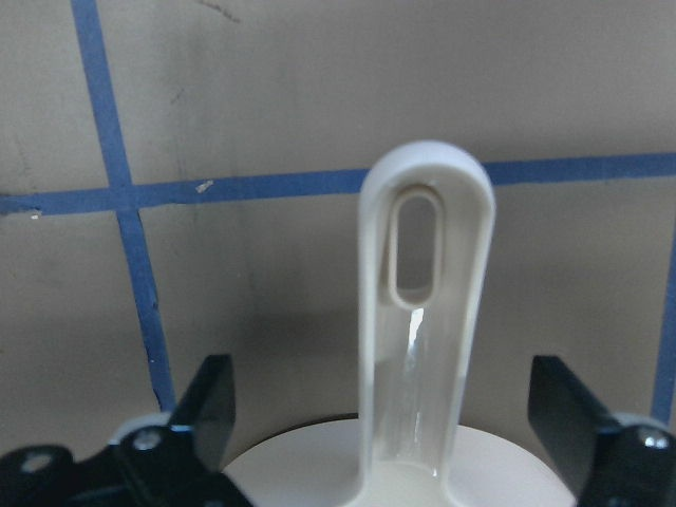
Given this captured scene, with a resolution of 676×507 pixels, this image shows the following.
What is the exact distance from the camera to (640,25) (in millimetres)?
185

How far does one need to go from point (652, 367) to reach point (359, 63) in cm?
18.4

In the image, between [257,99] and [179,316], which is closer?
[257,99]

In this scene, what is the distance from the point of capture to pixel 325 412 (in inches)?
8.92

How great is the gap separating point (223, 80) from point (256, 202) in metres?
0.05

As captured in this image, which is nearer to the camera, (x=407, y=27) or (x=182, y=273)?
(x=407, y=27)

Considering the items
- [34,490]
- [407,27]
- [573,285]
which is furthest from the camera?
[573,285]

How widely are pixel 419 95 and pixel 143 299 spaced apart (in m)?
0.15

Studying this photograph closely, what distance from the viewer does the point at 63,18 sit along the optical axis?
0.623 ft

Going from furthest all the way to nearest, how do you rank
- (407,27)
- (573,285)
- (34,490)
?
(573,285) > (407,27) > (34,490)

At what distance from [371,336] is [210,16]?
143 millimetres

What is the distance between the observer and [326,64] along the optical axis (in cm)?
19.1

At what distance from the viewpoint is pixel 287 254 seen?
0.688 feet

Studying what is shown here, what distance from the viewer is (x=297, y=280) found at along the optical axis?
0.21 meters

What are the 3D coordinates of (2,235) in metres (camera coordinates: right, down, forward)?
(-0.148, -0.007, 0.211)

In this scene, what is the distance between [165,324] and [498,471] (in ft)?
0.52

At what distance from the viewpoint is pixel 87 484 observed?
0.09m

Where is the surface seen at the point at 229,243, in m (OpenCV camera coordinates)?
(-0.048, -0.004, 0.209)

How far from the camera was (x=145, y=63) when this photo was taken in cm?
19.3

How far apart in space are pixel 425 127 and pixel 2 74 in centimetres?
17.1

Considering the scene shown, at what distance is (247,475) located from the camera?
0.708ft

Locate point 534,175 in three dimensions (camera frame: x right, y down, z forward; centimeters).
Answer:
(7.8, -3.1, 19.9)

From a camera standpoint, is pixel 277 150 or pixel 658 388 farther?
pixel 658 388
